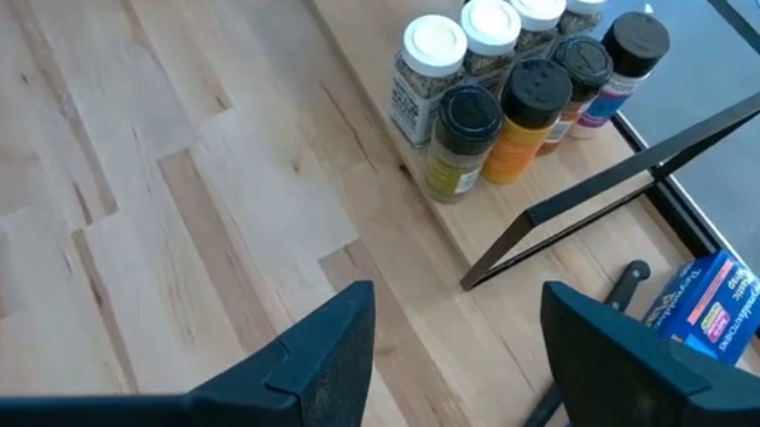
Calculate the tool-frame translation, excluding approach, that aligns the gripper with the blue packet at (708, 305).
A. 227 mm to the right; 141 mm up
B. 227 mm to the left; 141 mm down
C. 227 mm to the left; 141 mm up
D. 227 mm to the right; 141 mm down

D

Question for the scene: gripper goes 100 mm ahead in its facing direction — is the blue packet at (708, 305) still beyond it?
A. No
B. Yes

B

